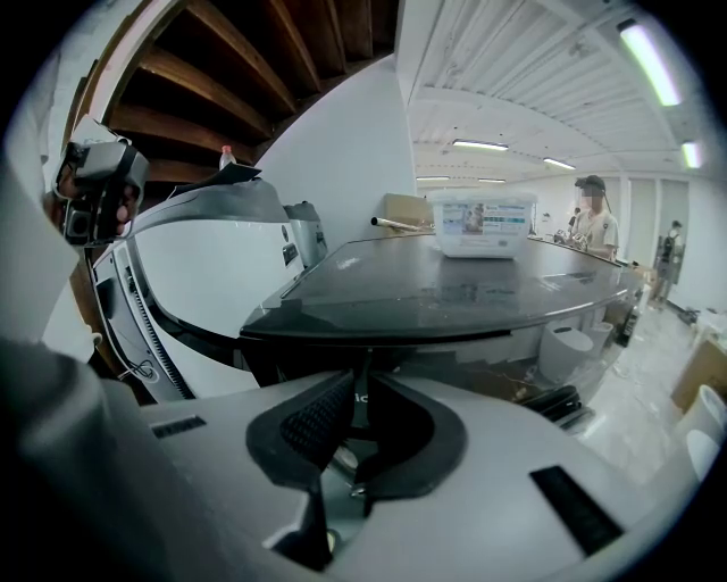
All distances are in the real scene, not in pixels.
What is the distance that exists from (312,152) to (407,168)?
0.80 m

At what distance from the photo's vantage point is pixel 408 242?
43.1 centimetres

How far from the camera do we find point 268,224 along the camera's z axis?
1.278 feet

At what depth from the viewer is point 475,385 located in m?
0.11

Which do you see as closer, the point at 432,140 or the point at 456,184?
the point at 432,140

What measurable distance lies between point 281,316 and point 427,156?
442.1 centimetres

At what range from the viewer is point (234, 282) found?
0.976ft

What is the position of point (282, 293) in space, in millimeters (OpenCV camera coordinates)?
(-92, 8, 178)

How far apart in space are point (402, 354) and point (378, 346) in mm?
17

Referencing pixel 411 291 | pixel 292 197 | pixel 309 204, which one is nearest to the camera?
pixel 411 291

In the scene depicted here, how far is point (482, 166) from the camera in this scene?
3133 mm

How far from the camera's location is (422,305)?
132 mm

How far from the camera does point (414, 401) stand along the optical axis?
0.07 metres

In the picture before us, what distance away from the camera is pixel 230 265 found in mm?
288

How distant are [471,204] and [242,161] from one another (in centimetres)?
168.6

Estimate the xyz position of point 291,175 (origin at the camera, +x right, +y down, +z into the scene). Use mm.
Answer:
(-624, -938, 1231)

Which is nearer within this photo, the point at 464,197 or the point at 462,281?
the point at 462,281

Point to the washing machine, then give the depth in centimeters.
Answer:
(216, 273), 27.3 centimeters
